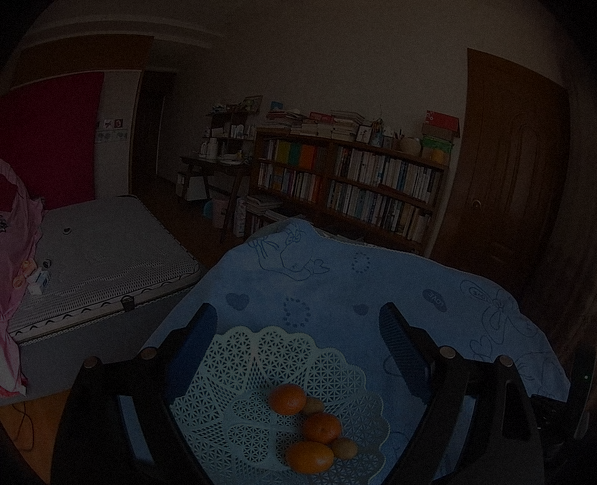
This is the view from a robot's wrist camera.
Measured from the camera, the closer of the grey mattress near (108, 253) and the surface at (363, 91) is the grey mattress near (108, 253).
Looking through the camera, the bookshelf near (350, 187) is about 155.4 cm away.
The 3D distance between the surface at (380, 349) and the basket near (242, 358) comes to 21.1 cm.
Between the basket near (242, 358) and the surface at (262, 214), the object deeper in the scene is the surface at (262, 214).
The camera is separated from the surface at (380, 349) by 31.5 cm.
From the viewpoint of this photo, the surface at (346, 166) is 153.8 cm away.
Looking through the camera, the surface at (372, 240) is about 153.1 cm away.
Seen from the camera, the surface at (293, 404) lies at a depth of 19.0 cm.
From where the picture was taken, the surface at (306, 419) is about 20.0 cm away.
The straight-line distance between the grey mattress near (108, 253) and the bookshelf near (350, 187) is 158.9 cm.
